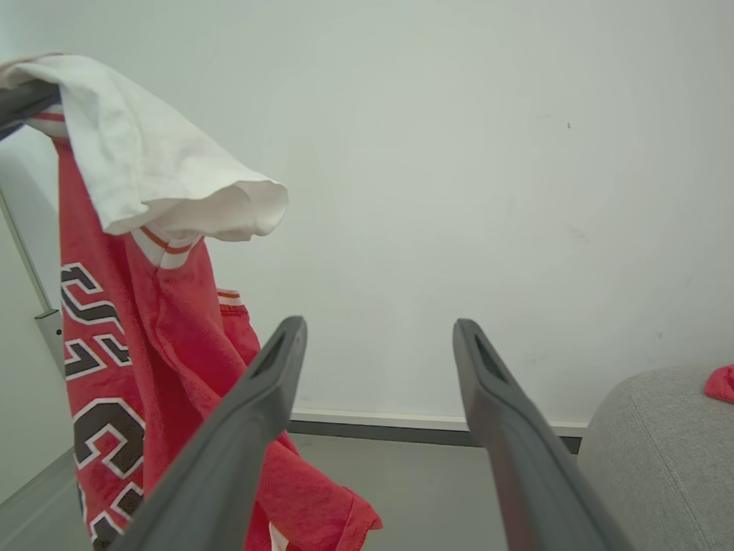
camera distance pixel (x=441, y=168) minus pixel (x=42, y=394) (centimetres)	-17.1
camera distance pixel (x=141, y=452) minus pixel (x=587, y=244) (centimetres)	-35.9
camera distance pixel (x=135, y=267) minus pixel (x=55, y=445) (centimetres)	-58.4
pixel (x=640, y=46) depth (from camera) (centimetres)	47.6
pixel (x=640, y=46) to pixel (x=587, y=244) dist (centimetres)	26.8
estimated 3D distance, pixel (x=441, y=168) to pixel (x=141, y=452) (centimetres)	53.6
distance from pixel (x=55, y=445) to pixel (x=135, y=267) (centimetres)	88.8
